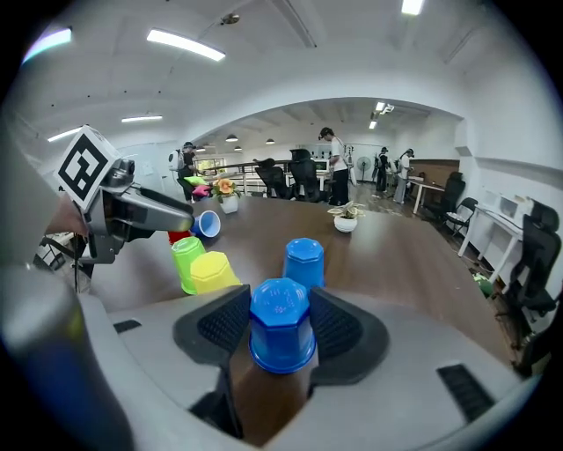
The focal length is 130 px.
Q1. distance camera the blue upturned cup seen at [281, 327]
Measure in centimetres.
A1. 9.2

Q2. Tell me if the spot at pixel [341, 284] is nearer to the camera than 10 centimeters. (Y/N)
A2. N

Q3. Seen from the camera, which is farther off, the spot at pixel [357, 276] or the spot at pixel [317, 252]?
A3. spot at pixel [357, 276]

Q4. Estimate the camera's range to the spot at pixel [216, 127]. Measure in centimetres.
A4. 305.0

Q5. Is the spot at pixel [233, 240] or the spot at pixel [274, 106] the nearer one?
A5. spot at pixel [233, 240]

